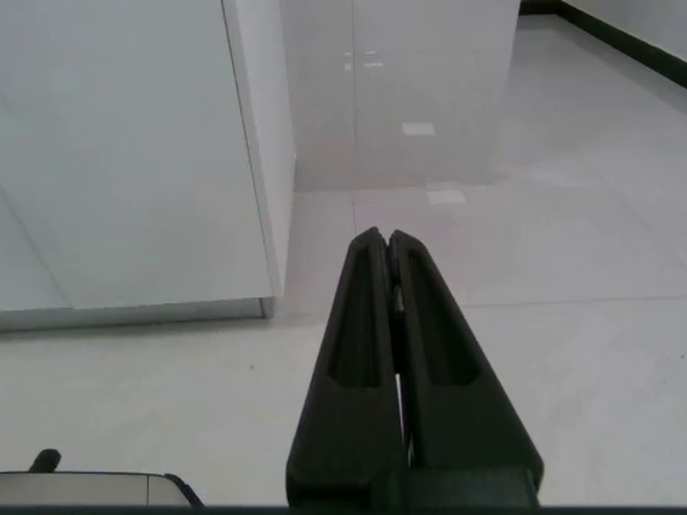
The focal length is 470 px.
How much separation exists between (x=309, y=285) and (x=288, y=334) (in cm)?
14.0

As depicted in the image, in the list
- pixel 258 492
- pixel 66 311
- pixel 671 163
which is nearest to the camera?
pixel 258 492

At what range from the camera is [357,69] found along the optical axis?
4.000ft

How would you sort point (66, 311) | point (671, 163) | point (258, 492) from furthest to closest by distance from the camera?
point (671, 163), point (66, 311), point (258, 492)

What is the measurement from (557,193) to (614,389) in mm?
601

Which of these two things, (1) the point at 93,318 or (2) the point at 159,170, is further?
(1) the point at 93,318

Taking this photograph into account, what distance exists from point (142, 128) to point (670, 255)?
1.121m

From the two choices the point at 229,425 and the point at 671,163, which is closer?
the point at 229,425

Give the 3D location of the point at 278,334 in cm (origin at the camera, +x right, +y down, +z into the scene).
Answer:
(-13.3, 15.7, 94.8)

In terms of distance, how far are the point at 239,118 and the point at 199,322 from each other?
19.07 inches

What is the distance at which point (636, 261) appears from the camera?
104.0 cm

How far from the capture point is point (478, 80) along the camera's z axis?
4.123 ft

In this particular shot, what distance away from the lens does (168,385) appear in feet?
2.871

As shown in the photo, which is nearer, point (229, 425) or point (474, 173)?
point (229, 425)

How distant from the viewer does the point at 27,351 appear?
3.139 ft

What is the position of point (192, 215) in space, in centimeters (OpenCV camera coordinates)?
(-25.3, -6.9, 78.1)

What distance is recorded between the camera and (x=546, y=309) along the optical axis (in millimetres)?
951

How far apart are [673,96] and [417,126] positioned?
1.018m

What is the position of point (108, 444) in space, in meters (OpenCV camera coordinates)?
(-0.404, 0.321, 0.798)

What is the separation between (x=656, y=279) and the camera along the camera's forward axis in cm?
99.3

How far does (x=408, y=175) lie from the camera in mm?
1414

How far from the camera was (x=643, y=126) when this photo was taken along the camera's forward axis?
4.834 feet

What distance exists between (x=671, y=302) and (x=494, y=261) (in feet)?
1.202
